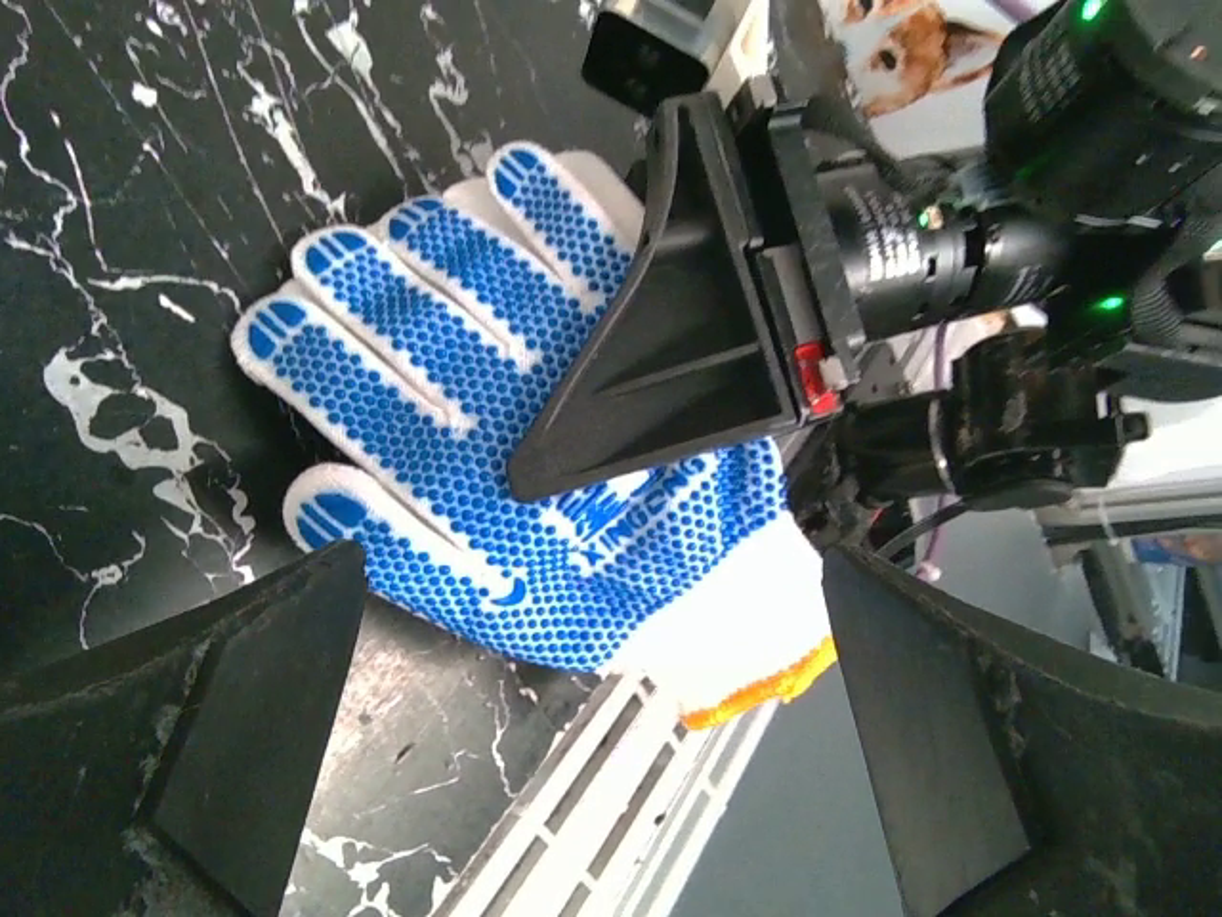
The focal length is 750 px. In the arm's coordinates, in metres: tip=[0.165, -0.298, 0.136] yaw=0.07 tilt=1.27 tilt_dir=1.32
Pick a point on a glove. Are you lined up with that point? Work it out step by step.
Glove: pixel (422, 333)
Spot straight below the gripper: (394, 586)
Error right in the image ~ -0.001 m
Error up in the image ~ 0.071 m
Image right, in the arm's axes = (cos(yaw), sin(yaw)) = (cos(0.07), sin(0.07)) = (0.998, 0.070)
Image up, in the arm's axes = (-sin(yaw), cos(yaw)) = (-0.070, 0.998)
Move = error right * image right + error up * image up = -0.001 * (0.998, 0.070) + 0.071 * (-0.070, 0.998) = (-0.006, 0.071) m
Goal = tip + move = (0.165, -0.298) + (-0.006, 0.071) = (0.159, -0.227) m
Length of the move = sqrt((-0.006)**2 + 0.071**2) = 0.071 m
Lined up (within 0.02 m)? 0.071 >= 0.02, so no
